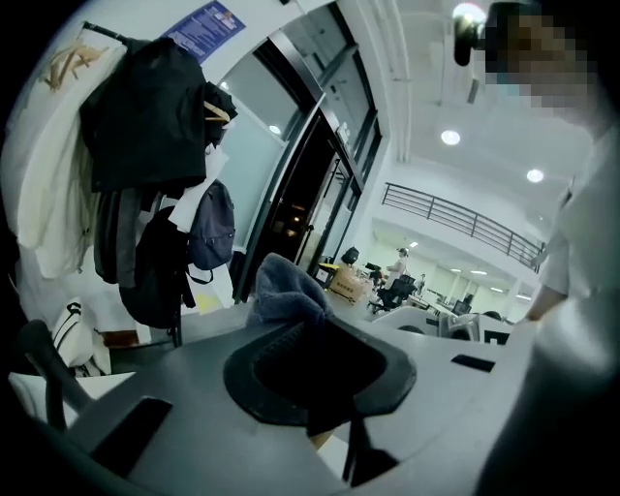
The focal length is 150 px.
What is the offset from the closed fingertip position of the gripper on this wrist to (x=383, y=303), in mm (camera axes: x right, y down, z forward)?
(1626, 1312, 2995)

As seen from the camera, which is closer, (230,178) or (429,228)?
(230,178)

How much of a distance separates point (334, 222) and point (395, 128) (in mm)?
3393

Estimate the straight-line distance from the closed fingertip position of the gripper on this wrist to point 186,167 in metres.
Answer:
0.501

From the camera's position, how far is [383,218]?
4.301 meters

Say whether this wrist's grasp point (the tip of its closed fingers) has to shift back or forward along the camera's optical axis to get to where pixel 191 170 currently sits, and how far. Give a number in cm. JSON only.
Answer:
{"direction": "forward", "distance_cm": 21.3}

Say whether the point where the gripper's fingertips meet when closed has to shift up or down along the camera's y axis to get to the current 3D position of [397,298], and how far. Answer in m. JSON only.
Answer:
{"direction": "down", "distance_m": 1.114}

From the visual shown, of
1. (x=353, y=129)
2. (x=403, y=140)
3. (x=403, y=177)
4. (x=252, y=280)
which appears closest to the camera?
(x=252, y=280)

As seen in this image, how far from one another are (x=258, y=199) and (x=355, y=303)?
292.1cm

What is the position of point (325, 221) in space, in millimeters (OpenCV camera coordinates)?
(225, -463, 2761)

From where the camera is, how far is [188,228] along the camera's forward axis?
45.5 centimetres

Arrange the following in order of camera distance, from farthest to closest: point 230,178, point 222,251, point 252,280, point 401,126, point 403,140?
1. point 403,140
2. point 401,126
3. point 252,280
4. point 230,178
5. point 222,251

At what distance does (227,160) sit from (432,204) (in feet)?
17.117

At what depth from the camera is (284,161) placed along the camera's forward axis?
4.591ft

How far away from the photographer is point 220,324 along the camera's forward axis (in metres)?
1.178

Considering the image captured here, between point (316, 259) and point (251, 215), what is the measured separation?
1.786 meters

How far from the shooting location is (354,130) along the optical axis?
2.482m

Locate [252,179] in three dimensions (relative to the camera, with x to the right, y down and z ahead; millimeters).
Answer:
(-587, -637, 1283)

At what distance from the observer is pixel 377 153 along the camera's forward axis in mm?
3543

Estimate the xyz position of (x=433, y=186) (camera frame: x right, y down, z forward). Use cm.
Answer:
(379.6, -186.9, 366.9)

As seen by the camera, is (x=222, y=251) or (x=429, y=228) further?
(x=429, y=228)

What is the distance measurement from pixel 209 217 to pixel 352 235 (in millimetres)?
3455

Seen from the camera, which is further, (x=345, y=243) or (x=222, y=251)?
(x=345, y=243)

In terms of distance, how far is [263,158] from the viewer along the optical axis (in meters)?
1.279

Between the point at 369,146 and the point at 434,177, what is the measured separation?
2477mm

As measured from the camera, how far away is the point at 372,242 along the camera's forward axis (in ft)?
16.105

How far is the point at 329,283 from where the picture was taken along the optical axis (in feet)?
10.773
